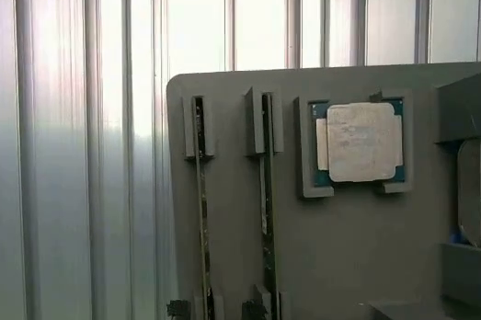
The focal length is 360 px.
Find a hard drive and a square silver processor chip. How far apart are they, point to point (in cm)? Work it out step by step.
Hard drive: pixel (480, 191), depth: about 19.2 cm
Square silver processor chip: pixel (360, 141), depth: about 19.9 cm
Offset in the image plane: about 6.8 cm
Depth offset = 19.9 - 19.2 = 0.7 cm
Distance = sqrt(offset in the image plane^2 + depth offset^2) = sqrt(6.8^2 + 0.7^2) = 6.8 cm
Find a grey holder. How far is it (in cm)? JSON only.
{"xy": [346, 259], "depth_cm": 21.5}
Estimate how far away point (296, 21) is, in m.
0.22
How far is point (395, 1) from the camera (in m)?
0.22
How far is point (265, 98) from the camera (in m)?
0.19
